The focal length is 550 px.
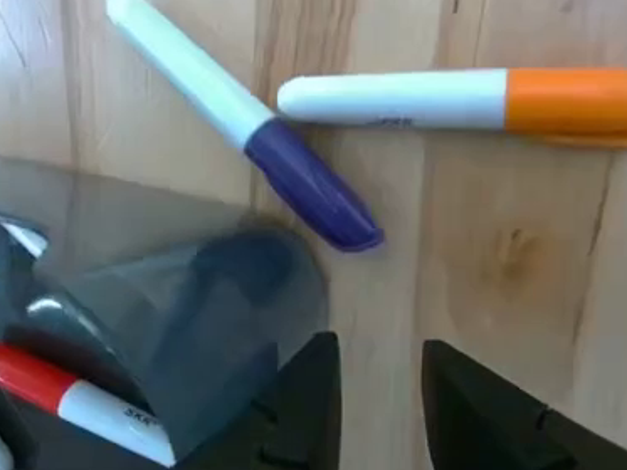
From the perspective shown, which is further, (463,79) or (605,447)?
(463,79)

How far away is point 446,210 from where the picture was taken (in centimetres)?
12.8

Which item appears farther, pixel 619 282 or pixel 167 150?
pixel 167 150

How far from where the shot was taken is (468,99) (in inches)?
4.38

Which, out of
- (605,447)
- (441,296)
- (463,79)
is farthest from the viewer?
(441,296)

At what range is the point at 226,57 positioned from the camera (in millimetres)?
138

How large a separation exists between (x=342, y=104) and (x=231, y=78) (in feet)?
0.097

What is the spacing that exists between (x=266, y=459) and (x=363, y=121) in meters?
0.083

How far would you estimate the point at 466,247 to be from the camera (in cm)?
12.9

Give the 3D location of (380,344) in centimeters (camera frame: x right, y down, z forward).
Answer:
(1.8, 2.9, 14.1)

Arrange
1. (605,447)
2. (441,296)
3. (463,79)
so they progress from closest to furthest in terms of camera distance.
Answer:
1. (605,447)
2. (463,79)
3. (441,296)

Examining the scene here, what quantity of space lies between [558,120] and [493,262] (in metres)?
0.036

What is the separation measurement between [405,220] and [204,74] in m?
0.059

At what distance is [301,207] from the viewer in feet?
0.418

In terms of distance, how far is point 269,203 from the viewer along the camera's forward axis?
0.468 ft

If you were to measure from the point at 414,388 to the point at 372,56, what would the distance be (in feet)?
0.275

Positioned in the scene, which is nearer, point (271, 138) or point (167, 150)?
point (271, 138)

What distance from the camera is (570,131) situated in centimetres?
10.9

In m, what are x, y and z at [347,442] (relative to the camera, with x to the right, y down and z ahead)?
(0.010, 0.059, 0.151)

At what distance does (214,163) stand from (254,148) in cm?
2.2

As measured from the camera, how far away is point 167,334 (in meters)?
0.098

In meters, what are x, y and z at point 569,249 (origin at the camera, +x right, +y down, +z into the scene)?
(0.058, 0.003, 0.121)

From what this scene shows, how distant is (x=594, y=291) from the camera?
0.398 feet
